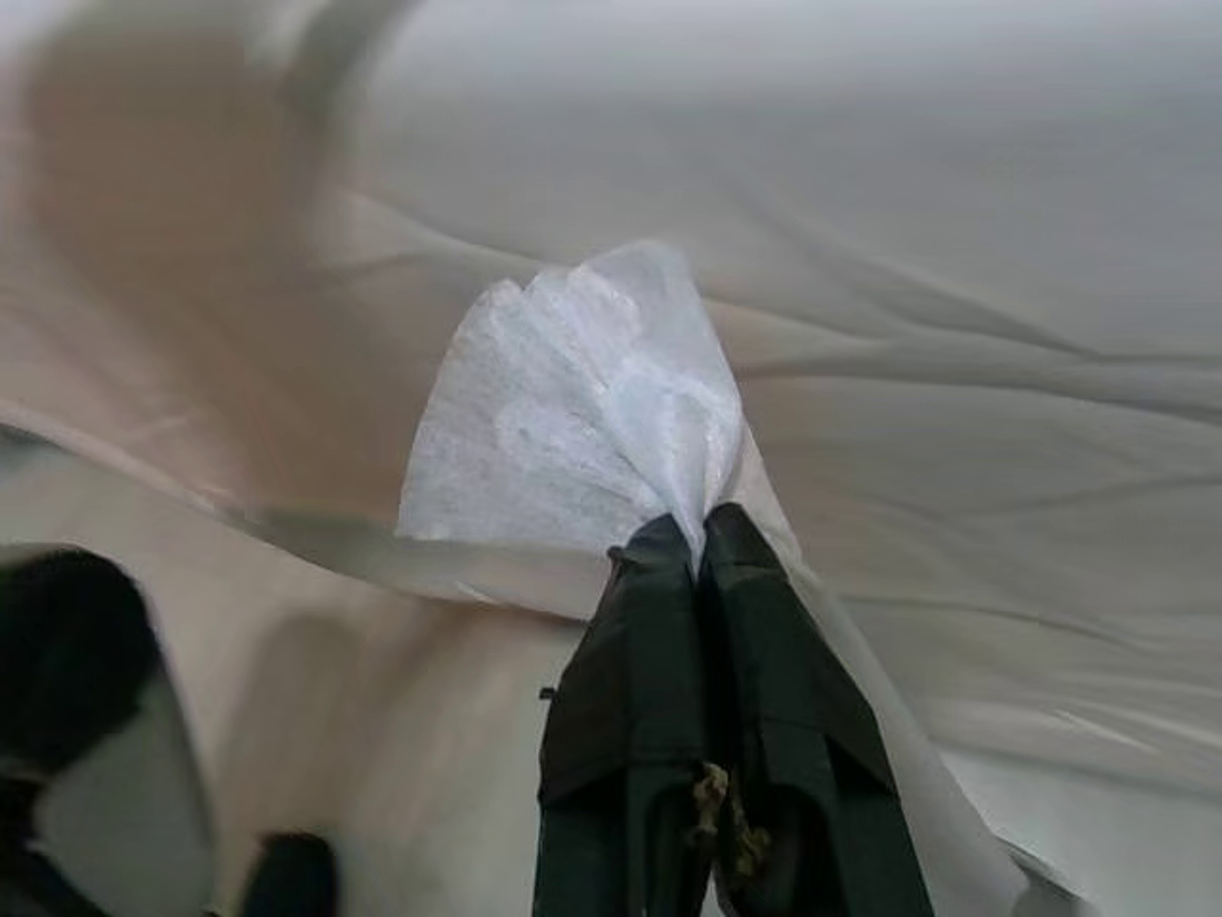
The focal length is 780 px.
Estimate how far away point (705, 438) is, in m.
0.108
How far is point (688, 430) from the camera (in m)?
0.109
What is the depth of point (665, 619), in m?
0.077
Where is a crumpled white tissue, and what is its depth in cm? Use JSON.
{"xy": [571, 419], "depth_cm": 11.7}
